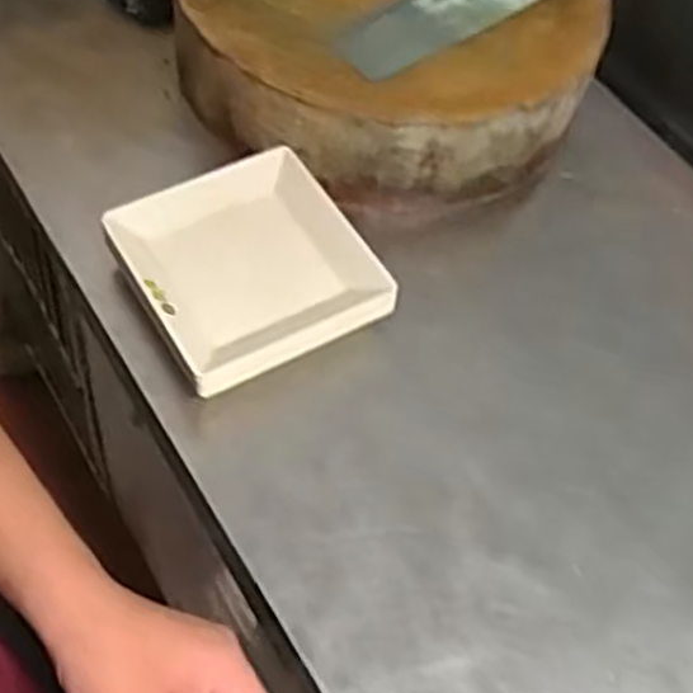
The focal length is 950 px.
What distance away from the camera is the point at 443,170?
35.23 inches

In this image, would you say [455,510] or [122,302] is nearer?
[455,510]

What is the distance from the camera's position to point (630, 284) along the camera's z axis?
922mm

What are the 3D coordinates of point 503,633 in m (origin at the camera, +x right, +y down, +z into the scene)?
(0.114, 0.210, 0.704)

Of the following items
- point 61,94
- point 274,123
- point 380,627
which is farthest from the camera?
point 61,94

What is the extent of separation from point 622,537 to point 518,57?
1.444ft

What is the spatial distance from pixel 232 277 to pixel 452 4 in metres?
0.360

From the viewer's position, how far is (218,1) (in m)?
0.934

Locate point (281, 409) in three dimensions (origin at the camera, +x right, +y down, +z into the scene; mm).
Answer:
(-56, 54, 816)

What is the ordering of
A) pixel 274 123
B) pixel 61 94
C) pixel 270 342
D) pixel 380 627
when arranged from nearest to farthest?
pixel 380 627 → pixel 270 342 → pixel 274 123 → pixel 61 94

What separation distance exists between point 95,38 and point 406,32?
352mm

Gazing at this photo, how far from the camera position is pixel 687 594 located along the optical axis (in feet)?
2.432

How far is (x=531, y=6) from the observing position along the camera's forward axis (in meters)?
0.940

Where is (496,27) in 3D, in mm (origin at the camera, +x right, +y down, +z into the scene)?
(139, -297, 907)

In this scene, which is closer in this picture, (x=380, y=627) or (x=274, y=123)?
(x=380, y=627)

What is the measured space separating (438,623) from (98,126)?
0.589 metres

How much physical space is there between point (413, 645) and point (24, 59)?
0.725 m

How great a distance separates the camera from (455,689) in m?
0.673

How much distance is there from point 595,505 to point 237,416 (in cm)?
30.0

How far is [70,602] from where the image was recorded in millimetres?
479

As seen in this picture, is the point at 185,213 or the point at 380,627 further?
the point at 185,213

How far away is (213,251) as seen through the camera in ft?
2.711

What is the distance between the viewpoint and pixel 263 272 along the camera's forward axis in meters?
0.819
